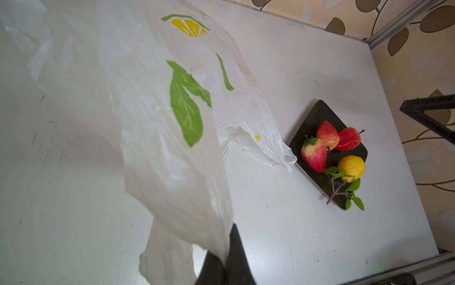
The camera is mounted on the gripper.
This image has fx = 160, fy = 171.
What gripper opening do I need for the strawberry at (313, 151)?
Just about 0.055 m.
Checking: how far is the lemon at (351, 165) from the strawberry at (313, 151)?
roughly 0.105 m
From the camera's point of view, is the dark plate or the strawberry at (313, 151) farther away?
The more distant is the dark plate.
